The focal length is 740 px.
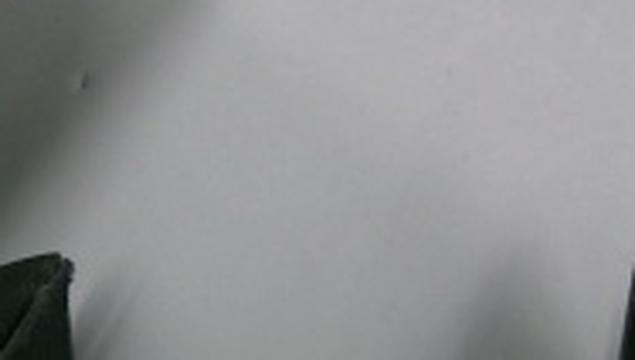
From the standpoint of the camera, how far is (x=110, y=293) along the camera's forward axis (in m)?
0.11

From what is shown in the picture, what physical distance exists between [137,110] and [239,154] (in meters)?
0.02

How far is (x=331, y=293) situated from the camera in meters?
0.11

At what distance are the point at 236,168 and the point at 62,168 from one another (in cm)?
2.8

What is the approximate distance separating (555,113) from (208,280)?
0.225 ft

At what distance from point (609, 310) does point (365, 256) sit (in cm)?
3.9

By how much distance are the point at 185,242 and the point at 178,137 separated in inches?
0.77

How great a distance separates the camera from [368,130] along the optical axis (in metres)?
0.13

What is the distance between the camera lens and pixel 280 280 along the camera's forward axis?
0.364ft

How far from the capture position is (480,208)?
4.80 inches

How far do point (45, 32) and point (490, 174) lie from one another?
0.266ft

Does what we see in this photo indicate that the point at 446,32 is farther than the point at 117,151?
Yes

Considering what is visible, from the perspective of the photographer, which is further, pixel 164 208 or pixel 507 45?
pixel 507 45

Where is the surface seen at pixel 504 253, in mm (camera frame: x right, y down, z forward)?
(29, 12, 118)

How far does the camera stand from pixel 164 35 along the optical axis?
0.13 metres

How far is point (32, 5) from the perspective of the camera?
133 millimetres

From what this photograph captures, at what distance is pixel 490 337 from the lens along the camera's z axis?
11.0 cm

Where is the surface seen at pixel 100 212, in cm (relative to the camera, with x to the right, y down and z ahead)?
(-3.4, 0.5, 11.3)

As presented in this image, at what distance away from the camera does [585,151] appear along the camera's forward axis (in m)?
0.13

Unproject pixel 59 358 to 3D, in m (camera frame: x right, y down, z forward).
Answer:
(-0.029, 0.020, 0.081)

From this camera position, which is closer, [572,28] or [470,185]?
[470,185]
